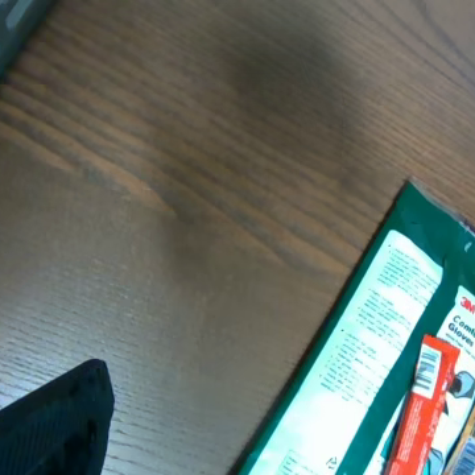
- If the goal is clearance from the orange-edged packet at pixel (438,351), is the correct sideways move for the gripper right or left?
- left
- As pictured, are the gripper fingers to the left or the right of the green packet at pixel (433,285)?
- left
